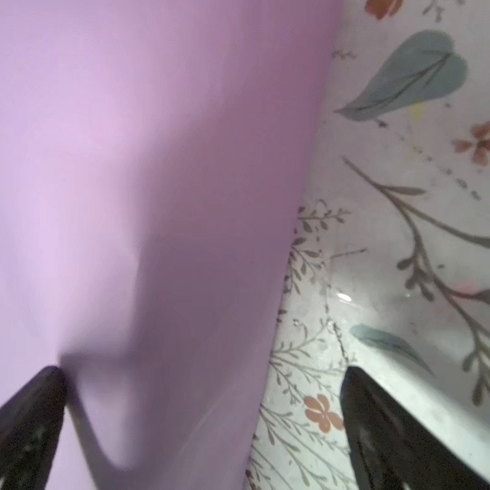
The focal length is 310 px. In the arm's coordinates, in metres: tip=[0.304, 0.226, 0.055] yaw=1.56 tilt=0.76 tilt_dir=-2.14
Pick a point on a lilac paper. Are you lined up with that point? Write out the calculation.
Lilac paper: pixel (130, 59)
Going straight down, the gripper lands at: (272, 332)
Error right in the image ≈ 0.000 m
Error up in the image ≈ 0.082 m
Image right, in the arm's axes = (cos(yaw), sin(yaw)) = (cos(1.56), sin(1.56)) = (0.011, 1.000)
Image up, in the arm's axes = (-sin(yaw), cos(yaw)) = (-1.000, 0.011)
Move = error right × image right + error up × image up = 0.000 × (0.011, 1.000) + 0.082 × (-1.000, 0.011) = (-0.082, 0.001) m
Target = tip + move = (0.304, 0.226) + (-0.082, 0.001) = (0.222, 0.227) m
Length of the move = √((-0.082)² + 0.001²) = 0.082 m
Lined up (within 0.02 m)? 0.082 ≥ 0.02, so no
